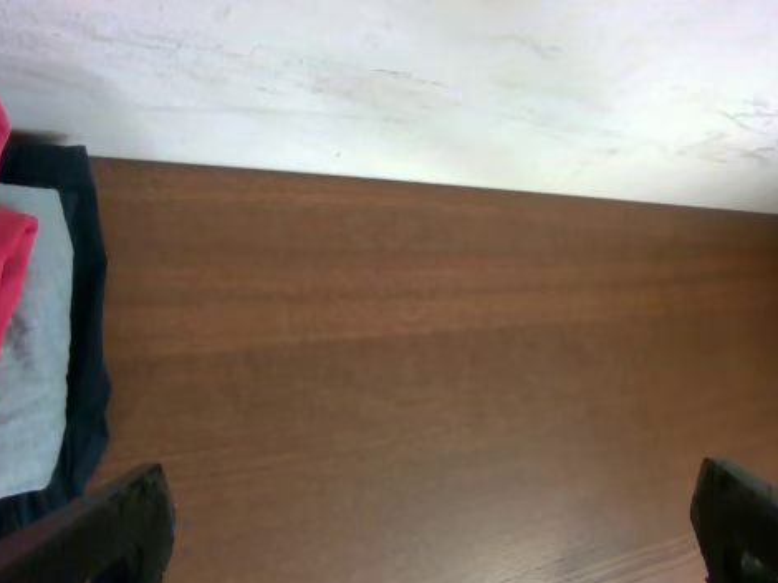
> In the direction the gripper is pointing, how far off is the navy garment at [40, 164]? A rough figure will do.
27cm
> The pale grey garment at [22, 429] left of the gripper?
yes
> How deep is the pale grey garment at [22, 429] relative to the fingertips, in the gripper's pointing direction? A rough figure will do.
15cm
> Find the left/right offset of the navy garment at [40, 164] relative to the tips of the gripper. A rough figure will do.
left by 25cm
